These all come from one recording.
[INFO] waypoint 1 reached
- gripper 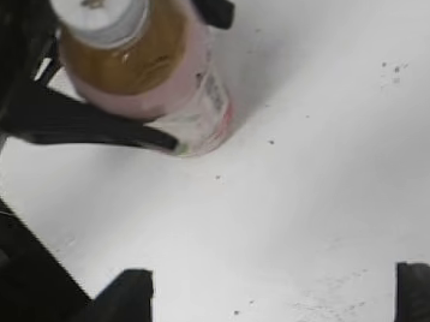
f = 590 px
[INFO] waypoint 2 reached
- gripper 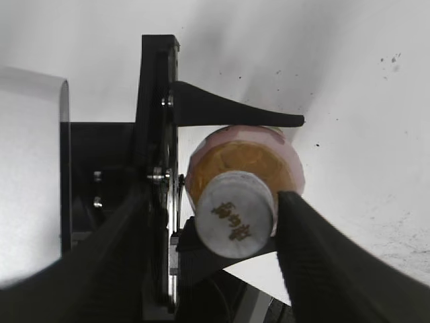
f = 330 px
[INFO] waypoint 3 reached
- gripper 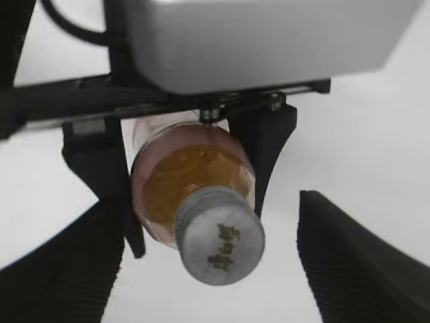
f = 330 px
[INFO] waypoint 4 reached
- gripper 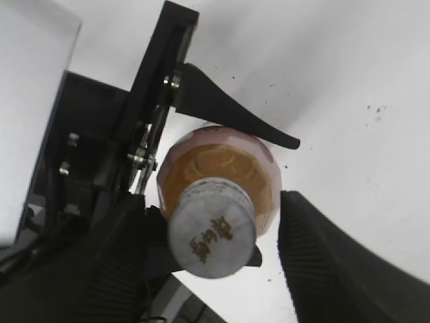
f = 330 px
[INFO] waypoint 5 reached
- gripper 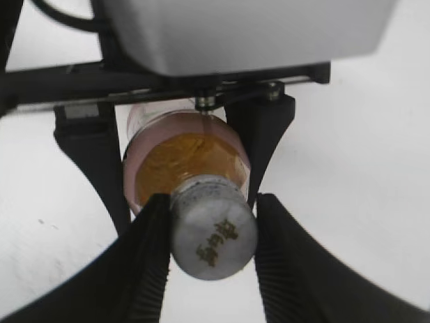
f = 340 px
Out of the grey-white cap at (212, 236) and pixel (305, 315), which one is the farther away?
I think the grey-white cap at (212, 236).
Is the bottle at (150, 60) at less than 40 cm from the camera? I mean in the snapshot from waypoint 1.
Yes
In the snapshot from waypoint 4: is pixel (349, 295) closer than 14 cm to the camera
Yes
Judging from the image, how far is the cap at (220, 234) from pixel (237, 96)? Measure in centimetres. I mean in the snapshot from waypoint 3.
6.9 cm
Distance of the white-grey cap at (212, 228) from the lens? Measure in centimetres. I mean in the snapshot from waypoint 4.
It's about 10.6 cm away.
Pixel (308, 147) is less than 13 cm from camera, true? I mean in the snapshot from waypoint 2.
No
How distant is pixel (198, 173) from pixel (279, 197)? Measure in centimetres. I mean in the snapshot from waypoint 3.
Looks like 23.3 cm.
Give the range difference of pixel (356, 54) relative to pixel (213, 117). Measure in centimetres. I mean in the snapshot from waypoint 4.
About 14.3 cm further away.
